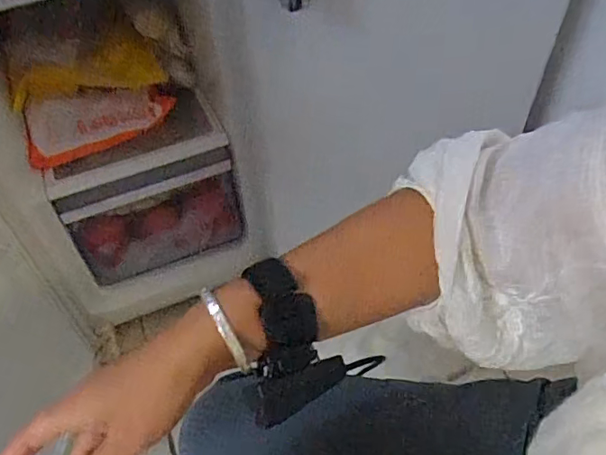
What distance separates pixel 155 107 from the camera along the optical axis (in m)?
0.892

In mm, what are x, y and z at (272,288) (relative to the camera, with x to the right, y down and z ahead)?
(-20, 40, 333)

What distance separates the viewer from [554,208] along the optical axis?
0.973 ft

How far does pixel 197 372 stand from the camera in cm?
31.8

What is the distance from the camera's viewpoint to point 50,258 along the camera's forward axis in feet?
2.583

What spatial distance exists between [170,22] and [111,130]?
0.209 m

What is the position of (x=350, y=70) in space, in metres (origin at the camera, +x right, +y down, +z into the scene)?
(0.063, -0.210, 0.696)

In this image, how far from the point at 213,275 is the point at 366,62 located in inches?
22.76

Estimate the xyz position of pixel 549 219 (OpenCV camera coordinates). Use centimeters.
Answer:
(13.9, -0.4, 29.9)

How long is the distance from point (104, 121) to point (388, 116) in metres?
0.472

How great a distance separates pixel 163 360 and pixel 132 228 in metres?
0.665

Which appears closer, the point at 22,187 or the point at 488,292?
the point at 488,292

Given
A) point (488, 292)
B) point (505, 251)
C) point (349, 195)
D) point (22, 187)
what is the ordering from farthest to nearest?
1. point (349, 195)
2. point (22, 187)
3. point (488, 292)
4. point (505, 251)

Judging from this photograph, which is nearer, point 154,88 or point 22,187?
point 22,187

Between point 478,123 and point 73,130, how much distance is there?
653mm

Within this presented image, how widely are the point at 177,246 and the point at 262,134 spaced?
30.8 centimetres

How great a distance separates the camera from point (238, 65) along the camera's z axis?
0.727 m

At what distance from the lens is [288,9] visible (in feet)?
1.878

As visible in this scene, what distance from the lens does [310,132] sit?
837 millimetres

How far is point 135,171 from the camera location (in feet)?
2.753

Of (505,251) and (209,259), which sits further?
(209,259)

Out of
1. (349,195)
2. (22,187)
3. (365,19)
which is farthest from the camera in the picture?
(349,195)

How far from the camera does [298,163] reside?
90.5cm
